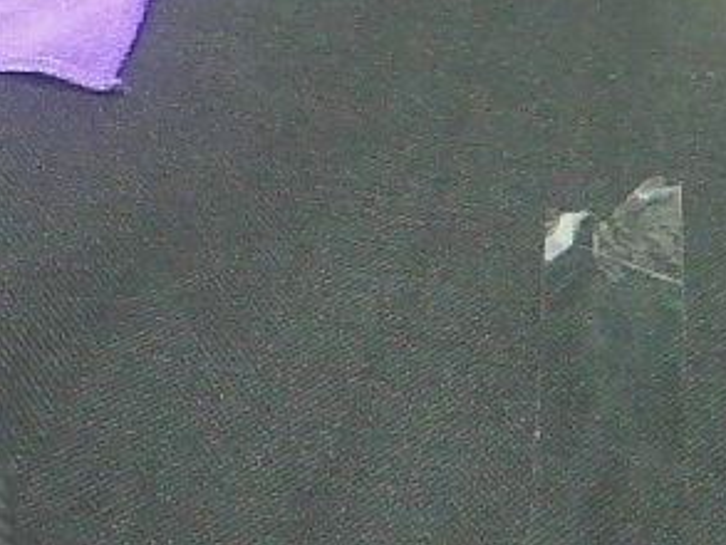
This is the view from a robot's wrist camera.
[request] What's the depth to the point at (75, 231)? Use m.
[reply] It's about 0.373 m away.
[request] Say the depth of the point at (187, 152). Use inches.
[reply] Looks like 15.2 in.
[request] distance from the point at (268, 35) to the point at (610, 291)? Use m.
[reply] About 0.142 m apart.
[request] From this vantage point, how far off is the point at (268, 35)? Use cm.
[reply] Its depth is about 41.0 cm.
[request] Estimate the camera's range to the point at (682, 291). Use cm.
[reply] Somewhere near 36.4 cm.
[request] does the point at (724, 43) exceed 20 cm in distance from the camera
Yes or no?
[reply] yes
